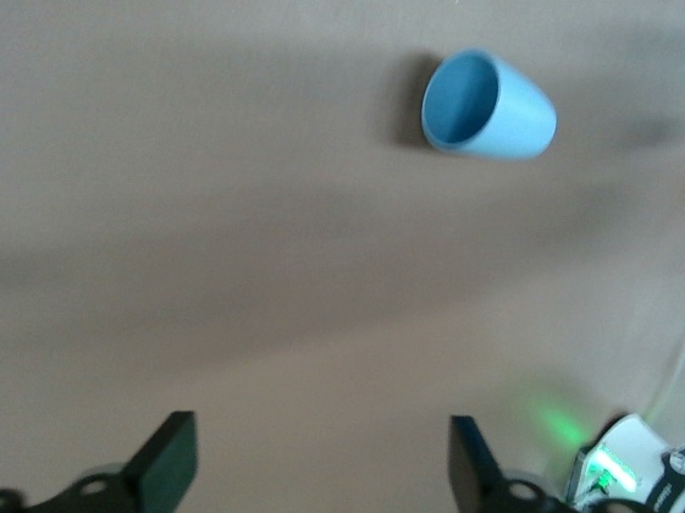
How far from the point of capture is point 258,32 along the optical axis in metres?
0.315

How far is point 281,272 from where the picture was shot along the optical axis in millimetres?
393

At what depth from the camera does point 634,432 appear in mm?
838

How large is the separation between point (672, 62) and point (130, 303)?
61.6 cm

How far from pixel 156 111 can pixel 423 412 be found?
433 millimetres

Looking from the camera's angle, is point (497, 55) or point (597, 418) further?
point (597, 418)

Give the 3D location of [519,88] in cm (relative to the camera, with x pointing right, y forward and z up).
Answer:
(13.0, 34.6, 12.4)

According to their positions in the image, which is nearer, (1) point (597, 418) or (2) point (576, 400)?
(2) point (576, 400)

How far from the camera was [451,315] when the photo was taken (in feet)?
1.691

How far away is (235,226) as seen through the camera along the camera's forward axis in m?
0.358

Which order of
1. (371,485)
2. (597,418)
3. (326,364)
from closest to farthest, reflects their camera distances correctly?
(326,364) < (371,485) < (597,418)

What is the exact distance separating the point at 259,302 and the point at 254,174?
0.108m

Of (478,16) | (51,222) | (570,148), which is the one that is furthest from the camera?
(570,148)

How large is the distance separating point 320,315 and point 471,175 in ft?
0.643

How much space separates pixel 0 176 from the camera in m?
0.279

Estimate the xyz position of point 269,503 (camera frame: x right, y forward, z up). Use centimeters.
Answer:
(-7.7, 49.2, -26.1)

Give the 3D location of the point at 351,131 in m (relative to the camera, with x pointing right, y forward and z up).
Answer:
(0.007, 0.375, 0.098)

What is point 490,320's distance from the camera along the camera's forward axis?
55.1cm

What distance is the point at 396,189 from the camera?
1.369 ft

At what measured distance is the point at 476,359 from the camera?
0.568 metres

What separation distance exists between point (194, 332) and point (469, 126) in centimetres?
27.9

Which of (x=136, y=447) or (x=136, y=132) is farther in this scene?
(x=136, y=447)

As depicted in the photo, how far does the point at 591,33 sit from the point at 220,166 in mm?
382
